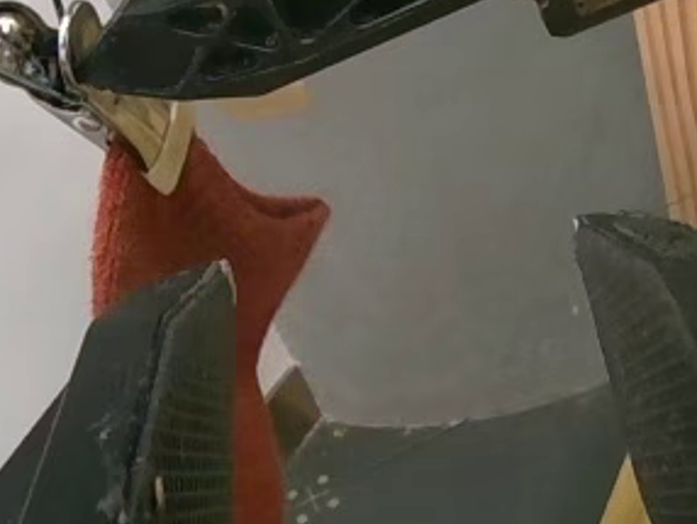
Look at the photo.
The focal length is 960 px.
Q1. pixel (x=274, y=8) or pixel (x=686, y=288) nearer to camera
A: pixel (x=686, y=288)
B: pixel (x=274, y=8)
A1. A

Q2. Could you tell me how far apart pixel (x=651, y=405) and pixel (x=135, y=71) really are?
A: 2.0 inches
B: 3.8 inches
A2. B

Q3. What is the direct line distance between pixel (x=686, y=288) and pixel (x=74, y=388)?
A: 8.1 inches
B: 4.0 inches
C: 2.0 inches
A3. C

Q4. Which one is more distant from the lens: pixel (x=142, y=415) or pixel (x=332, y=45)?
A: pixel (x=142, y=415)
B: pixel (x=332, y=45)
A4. B

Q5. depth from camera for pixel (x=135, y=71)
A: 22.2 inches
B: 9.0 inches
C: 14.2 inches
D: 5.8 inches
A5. D

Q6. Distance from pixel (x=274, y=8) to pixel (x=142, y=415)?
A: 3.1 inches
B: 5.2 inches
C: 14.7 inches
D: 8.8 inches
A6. A

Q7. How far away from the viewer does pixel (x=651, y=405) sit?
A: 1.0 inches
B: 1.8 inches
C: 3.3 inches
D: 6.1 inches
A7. C

